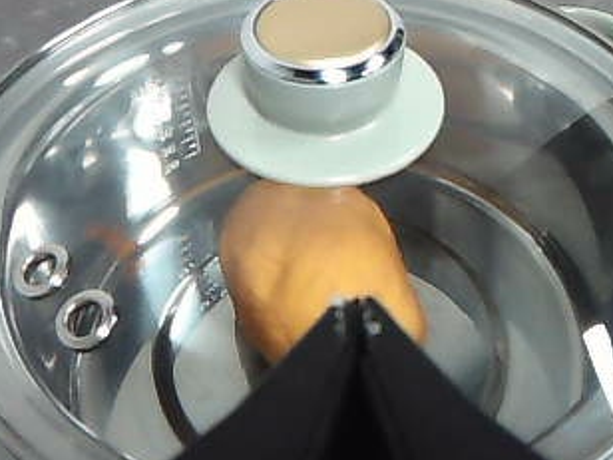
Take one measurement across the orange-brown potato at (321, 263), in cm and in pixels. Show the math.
True size ≈ 6.1 cm
Endpoints: (226, 277), (400, 253)
Size in the image = √((400 - 226)² + (277 - 253)²) = 176 px
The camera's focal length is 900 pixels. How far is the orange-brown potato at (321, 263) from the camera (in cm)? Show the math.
Distance from the camera = focal length · true size / size in the image = 900 · 6.1 / 176 = 31.2 cm
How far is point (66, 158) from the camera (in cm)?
32.1
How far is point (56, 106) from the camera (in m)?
0.32
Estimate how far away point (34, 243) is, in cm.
29.6
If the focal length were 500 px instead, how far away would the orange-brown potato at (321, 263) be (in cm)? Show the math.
Distance from the camera = focal length · true size / size in the image = 500 · 6.1 / 176 = 17.3 cm
